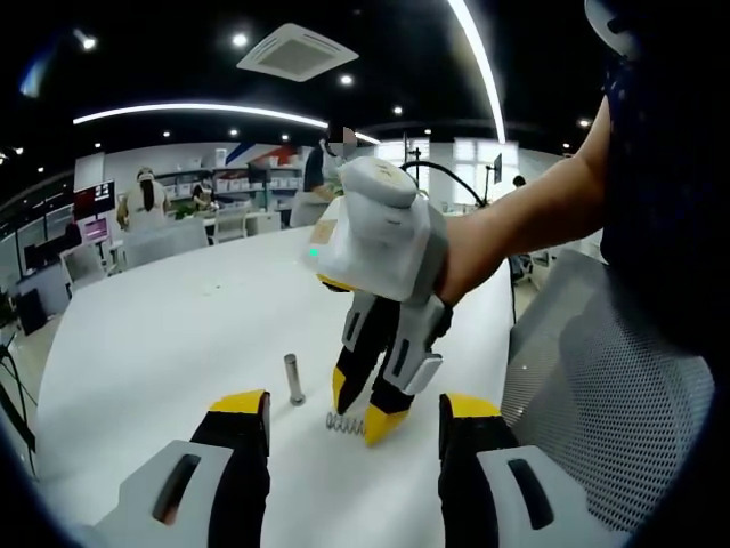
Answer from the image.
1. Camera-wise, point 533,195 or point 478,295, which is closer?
point 533,195
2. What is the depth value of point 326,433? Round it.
19 centimetres
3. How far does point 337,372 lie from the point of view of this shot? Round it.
20 centimetres
